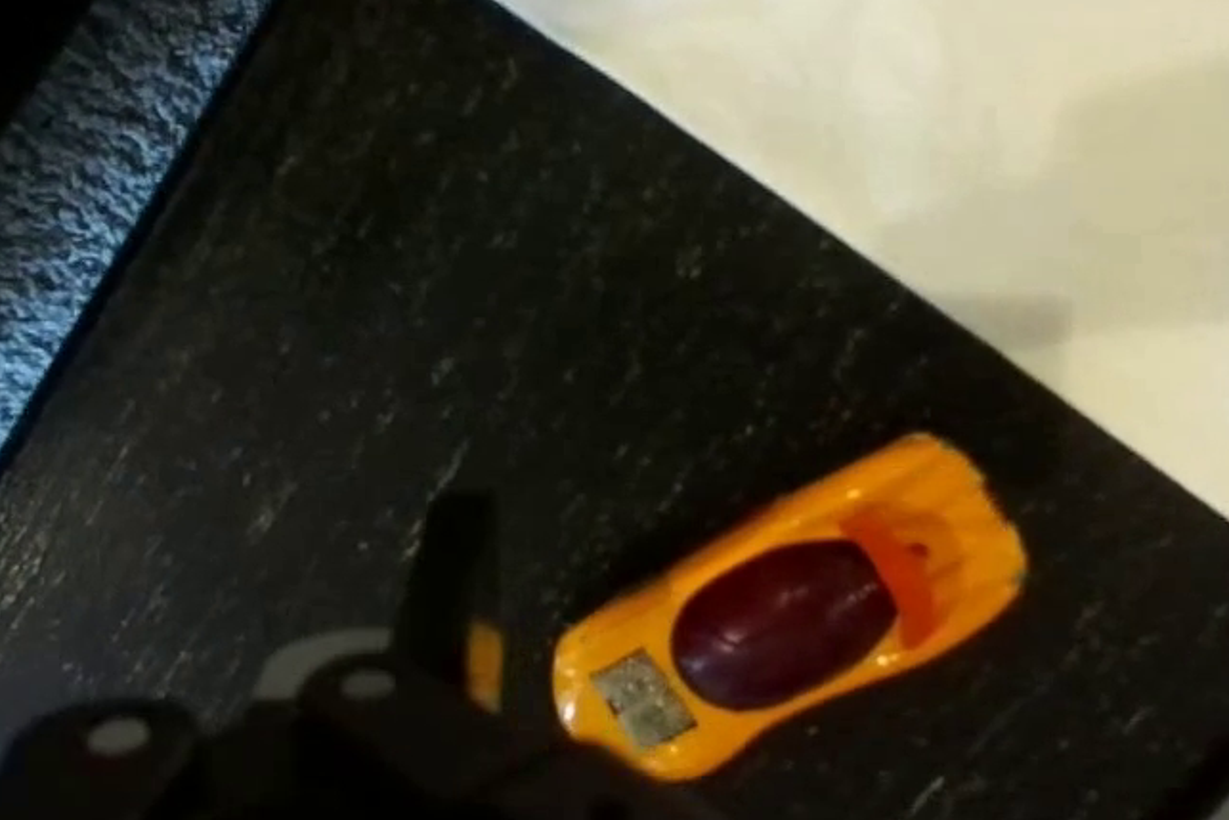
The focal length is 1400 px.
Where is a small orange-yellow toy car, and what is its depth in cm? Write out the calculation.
Position in the image: (792, 614)
Opposite edges: (739, 530), (825, 698)
Size in the image = sqrt((825 - 739)**2 + (698 - 530)**2) = 189 px
True size ~ 2.7 cm
Distance from the camera = focal length * true size / size in the image = 1400 * 2.7 / 189 = 20.0 cm
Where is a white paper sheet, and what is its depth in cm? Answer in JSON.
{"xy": [1105, 56], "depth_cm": 18.8}
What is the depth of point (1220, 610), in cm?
20.9
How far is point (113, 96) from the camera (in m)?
0.627
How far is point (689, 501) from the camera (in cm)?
21.3
